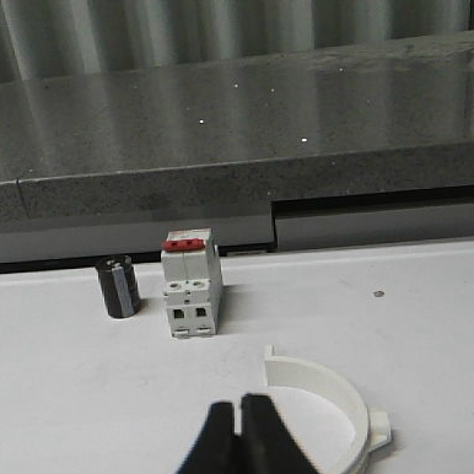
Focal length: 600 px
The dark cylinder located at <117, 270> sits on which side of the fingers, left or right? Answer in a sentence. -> To reach the dark cylinder located at <117, 270>, the hand has to go left.
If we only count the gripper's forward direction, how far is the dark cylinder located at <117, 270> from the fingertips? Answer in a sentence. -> The approach-axis offset between the TCP and the dark cylinder located at <117, 270> is 36.1 cm.
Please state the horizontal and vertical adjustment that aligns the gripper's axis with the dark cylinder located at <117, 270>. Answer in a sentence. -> The in-plane displacement from the gripper axis to the dark cylinder located at <117, 270> amounts to 10.0 cm left and 9.3 cm down.
